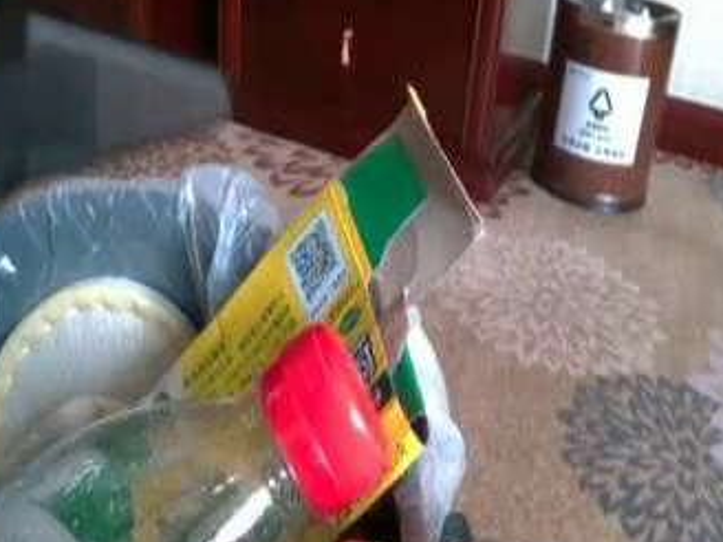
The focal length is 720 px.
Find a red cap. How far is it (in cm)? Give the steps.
Location: (320, 408)
Endpoints: (277, 442), (372, 397)
Apparent size = sqrt((372 - 277)^2 + (442 - 397)^2) = 105 px
Actual size ≈ 2.2 cm
Distance from the camera = focal length * actual size / apparent size = 720 * 2.2 / 105 = 15.1 cm
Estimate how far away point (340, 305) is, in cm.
19.6
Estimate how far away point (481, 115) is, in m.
1.265
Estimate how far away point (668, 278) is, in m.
1.150
